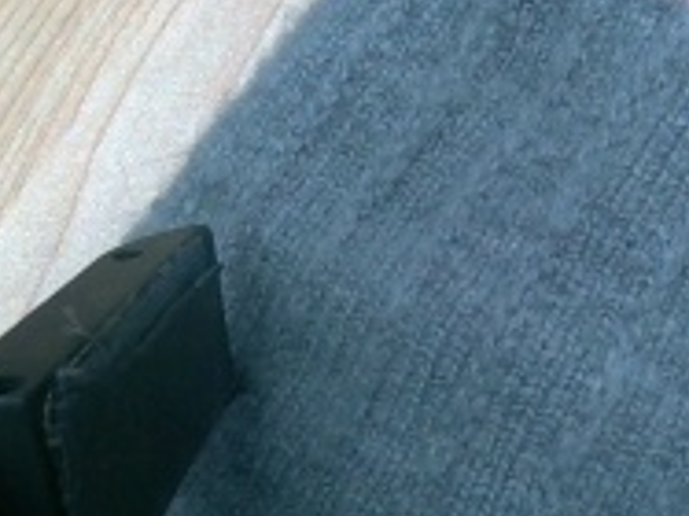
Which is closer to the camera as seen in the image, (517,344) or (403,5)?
(517,344)

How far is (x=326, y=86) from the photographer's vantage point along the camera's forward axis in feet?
0.38

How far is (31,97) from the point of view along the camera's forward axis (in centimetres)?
13.7

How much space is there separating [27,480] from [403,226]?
0.178 feet

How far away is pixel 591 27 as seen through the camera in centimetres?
11.0

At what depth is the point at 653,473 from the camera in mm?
89

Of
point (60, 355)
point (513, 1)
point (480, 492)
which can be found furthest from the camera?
point (513, 1)

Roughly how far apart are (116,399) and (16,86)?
0.266 ft

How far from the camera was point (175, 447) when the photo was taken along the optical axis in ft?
0.28

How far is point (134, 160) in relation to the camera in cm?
13.1

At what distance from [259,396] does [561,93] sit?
5.7cm

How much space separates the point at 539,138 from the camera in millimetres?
106

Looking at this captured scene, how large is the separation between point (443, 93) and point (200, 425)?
0.05 metres

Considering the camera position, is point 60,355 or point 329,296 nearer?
point 60,355

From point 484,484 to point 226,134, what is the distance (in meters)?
0.06

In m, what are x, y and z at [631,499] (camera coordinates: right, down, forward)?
(0.033, 0.028, 0.088)

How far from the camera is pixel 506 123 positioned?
0.352 feet

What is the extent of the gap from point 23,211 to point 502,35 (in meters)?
0.08

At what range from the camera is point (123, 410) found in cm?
7.6

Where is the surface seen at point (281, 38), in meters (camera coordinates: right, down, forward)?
(-0.009, -0.035, 0.133)

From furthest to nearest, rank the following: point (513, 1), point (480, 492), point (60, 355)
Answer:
point (513, 1)
point (480, 492)
point (60, 355)

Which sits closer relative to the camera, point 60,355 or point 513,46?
point 60,355

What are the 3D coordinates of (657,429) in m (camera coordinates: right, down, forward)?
(0.037, 0.021, 0.090)
